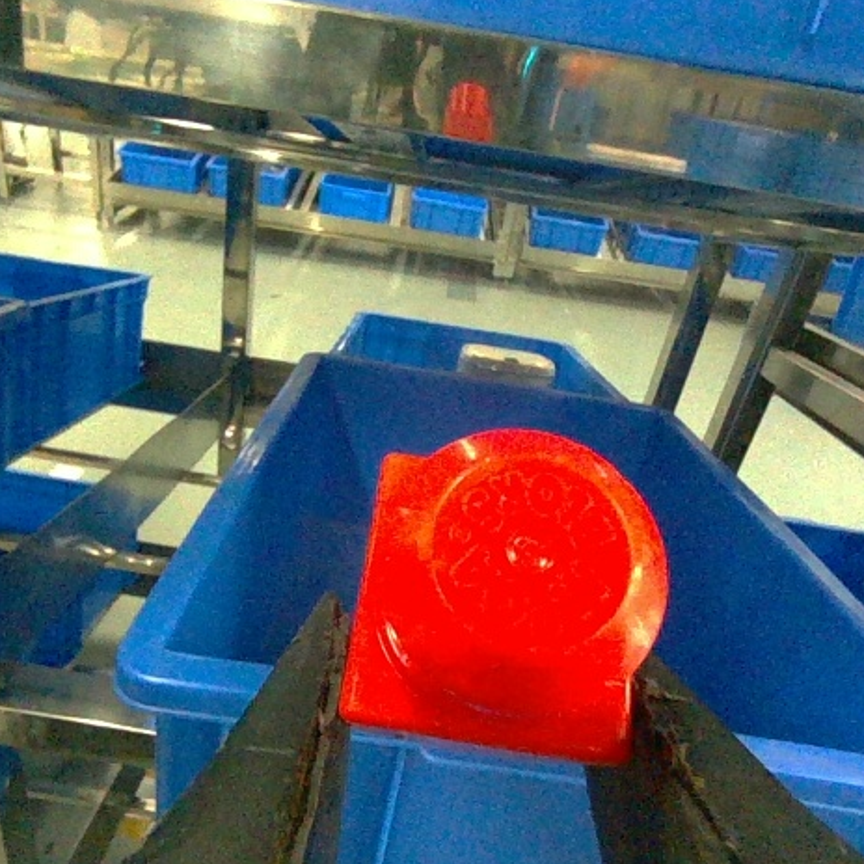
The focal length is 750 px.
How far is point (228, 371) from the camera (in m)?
1.13
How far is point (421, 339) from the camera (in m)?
1.14
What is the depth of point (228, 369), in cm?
113.4
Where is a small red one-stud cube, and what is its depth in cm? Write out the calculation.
Position in the image: (522, 585)
Edges: (488, 745), (541, 431)
Size in the image = sqrt((541 - 488)^2 + (745 - 431)^2) = 318 px
True size ≈ 3.4 cm
Depth = focal length * true size / size in the image = 750 * 3.4 / 318 = 8.0 cm
